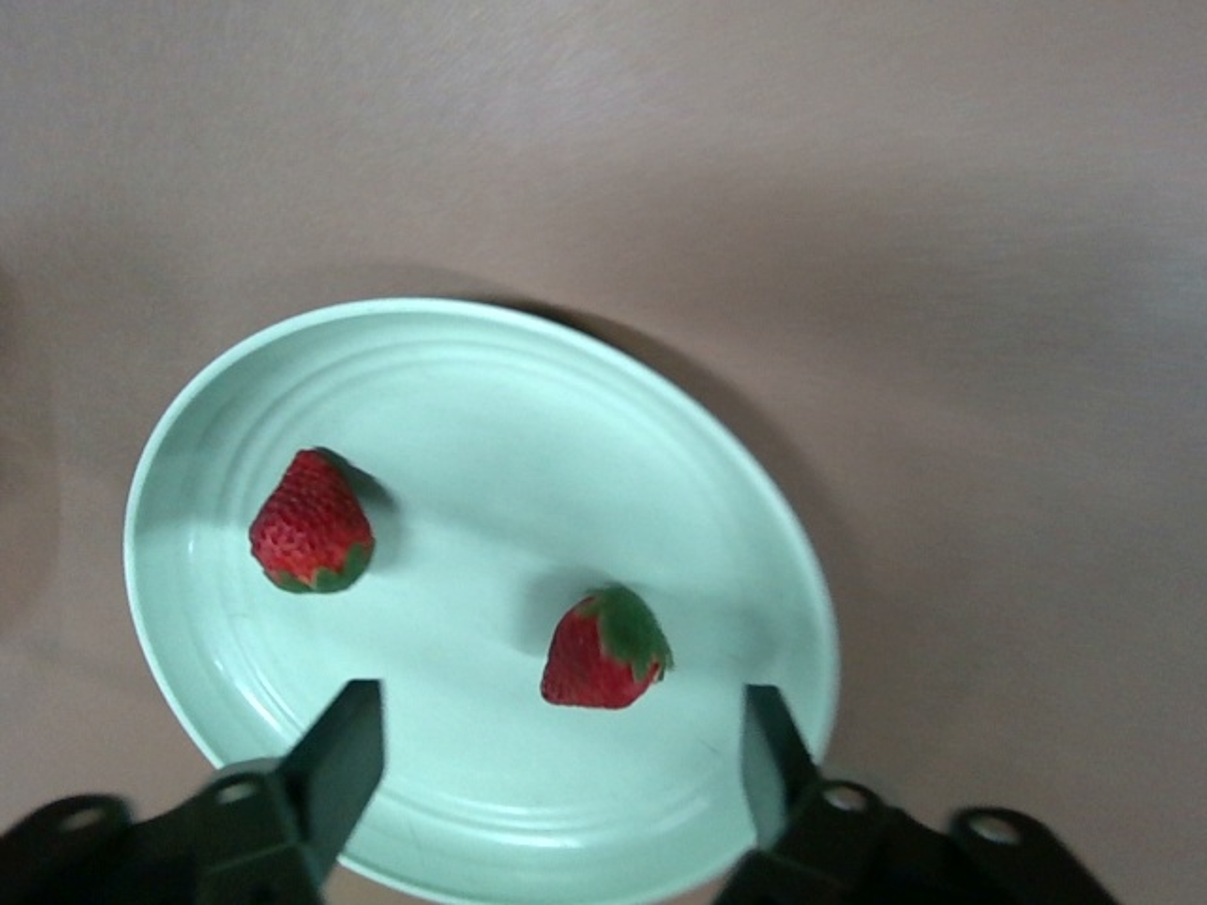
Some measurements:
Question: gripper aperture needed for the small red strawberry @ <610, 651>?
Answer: 3.6 cm

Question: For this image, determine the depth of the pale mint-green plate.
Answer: 19.7 cm

